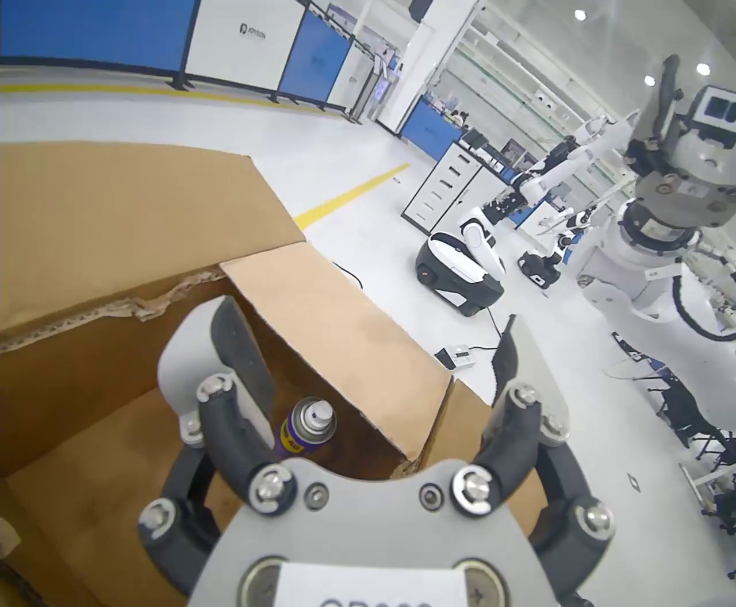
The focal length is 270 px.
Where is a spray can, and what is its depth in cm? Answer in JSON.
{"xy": [307, 428], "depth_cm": 23.7}
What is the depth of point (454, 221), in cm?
276.9
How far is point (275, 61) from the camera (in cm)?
279.3
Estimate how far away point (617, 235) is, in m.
0.27
